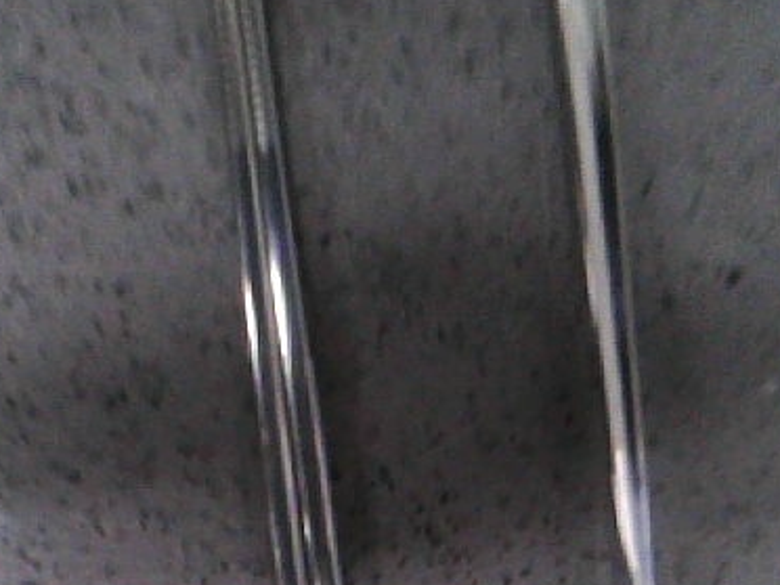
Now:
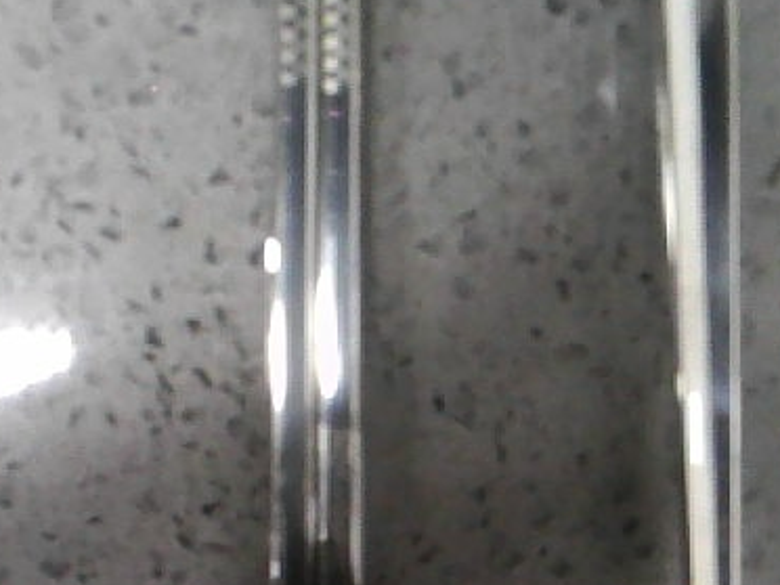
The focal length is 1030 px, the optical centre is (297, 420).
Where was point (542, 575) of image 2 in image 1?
[512, 454]
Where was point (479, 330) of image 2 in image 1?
[467, 282]
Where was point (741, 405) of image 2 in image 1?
[635, 338]
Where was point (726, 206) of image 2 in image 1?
[619, 203]
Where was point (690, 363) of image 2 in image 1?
[599, 312]
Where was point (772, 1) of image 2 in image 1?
[639, 77]
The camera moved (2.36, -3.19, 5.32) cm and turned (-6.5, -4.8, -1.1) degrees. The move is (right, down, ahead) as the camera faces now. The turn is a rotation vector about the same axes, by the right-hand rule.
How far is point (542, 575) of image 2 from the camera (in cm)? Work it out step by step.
Same point in image 1: (512, 454)
Lens distortion: small
Corrected for the turn = (512, 454) rotated by (6.5, 4.8, 1.1) degrees = (605, 341)
Shift in y = 341 - 575 = -234 px
Pixels from centre = 341 - 420 = -79 px
Depth = (focal length × move down - pixels from centre × move ahead) / shift = (1030 × (-3.19) - (-79) × 5.32) / (-234) = (-3285.7 - (-420.28)) / (-234) = -2865.42 / (-234) = 12.2 cm
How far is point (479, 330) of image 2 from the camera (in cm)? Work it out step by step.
Same point in image 1: (467, 282)
Lens distortion: small
Corrected for the turn = (467, 282) rotated by (6.5, 4.8, 1.1) degrees = (566, 161)
Shift in y = 161 - 330 = -169 px
Pixels from centre = 161 - 420 = -259 px
Depth = (focal length × move down - pixels from centre × move ahead) / shift = (1030 × (-3.19) - (-259) × 5.32) / (-169) = (-3285.7 - (-1377.88)) / (-169) = -1907.82 / (-169) = 11.3 cm
